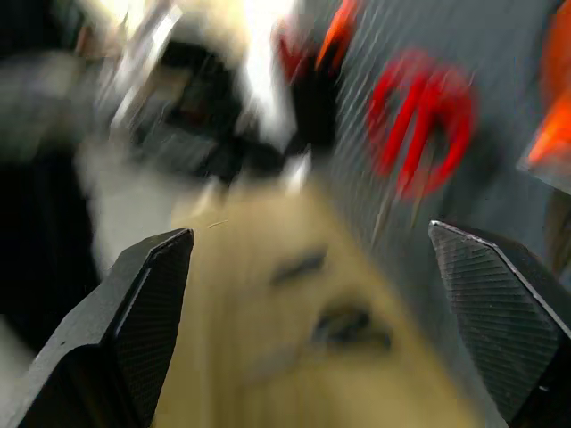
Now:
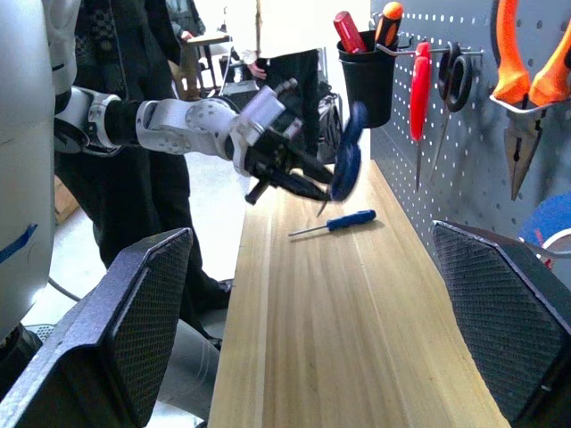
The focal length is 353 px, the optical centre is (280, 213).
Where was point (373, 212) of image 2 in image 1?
[323, 252]
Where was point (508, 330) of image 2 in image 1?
on the gripper
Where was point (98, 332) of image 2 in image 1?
on the gripper
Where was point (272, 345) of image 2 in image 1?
out of view
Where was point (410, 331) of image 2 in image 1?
[400, 421]
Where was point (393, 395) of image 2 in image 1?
out of view
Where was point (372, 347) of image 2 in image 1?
out of view
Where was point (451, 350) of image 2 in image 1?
out of view
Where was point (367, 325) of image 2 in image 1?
[346, 421]
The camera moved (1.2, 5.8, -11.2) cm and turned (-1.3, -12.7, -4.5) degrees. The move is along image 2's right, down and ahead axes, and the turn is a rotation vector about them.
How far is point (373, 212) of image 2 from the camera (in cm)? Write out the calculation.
Match in image 1: (323, 252)
Lens distortion: small
Without the rotation = (323, 252) rotated by (1.3, 12.7, 4.5) degrees = (403, 252)
Shift in y = 252 - 212 = 40 px
Pixels from centre = 252 - 213 = 39 px
Depth = (focal length * move down - pixels from centre * move ahead) / shift = (353 * 5.8 - 39 * (-11.2)) / 40 = (2047.4 - (-436.8)) / 40 = 2484.2 / 40 = 62.1 cm
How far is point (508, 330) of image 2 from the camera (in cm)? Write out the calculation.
Match in image 1: it moves with the camera, so can't triangulate
Estimated depth ≈ 7.0 cm
